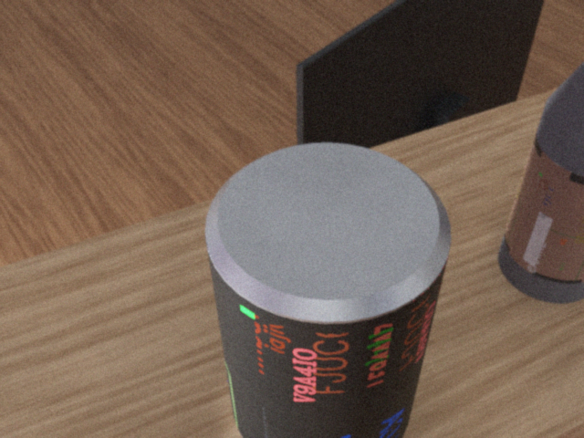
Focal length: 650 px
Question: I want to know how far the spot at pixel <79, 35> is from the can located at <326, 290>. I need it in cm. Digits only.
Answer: 151.0

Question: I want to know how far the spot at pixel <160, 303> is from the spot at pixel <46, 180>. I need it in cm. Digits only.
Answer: 94.5

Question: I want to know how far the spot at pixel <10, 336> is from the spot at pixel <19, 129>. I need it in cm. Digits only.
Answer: 108.2

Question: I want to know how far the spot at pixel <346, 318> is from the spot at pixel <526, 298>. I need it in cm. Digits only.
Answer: 16.8

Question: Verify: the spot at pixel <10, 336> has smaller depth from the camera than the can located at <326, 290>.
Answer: nope

